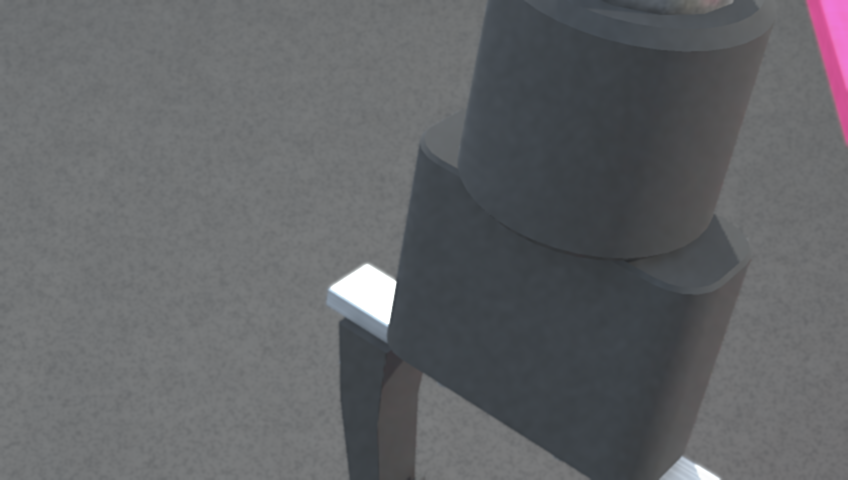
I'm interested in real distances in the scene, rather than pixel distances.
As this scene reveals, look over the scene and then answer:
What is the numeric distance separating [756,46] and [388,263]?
6.203 ft

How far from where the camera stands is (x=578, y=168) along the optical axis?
299 mm

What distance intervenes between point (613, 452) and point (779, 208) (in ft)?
6.634

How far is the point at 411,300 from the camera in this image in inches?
14.13

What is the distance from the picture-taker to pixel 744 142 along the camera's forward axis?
242.8 centimetres

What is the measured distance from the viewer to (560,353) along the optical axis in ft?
1.102

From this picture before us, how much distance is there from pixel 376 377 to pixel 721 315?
0.100 metres

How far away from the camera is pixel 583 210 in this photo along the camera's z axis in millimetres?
304

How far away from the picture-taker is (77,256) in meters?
2.176

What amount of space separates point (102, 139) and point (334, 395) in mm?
678

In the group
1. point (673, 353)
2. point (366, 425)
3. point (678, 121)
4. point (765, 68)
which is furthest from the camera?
point (765, 68)

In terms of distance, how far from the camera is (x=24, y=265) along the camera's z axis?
7.082ft

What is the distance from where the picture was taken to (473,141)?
31.7 cm

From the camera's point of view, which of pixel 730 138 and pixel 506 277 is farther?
pixel 506 277

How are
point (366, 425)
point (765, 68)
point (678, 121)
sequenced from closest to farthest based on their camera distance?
point (678, 121)
point (366, 425)
point (765, 68)

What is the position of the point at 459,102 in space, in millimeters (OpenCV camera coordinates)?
(58, -225, 2497)

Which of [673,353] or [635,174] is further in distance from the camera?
[673,353]

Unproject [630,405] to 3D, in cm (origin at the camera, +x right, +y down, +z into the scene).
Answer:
(4.5, 3.6, 33.0)

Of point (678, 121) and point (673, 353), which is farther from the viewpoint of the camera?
point (673, 353)

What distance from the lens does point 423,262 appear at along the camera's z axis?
351 millimetres

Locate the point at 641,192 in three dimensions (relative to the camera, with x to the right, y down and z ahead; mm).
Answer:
(43, -9, 301)

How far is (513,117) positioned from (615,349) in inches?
2.28

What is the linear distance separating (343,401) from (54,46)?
2313 mm
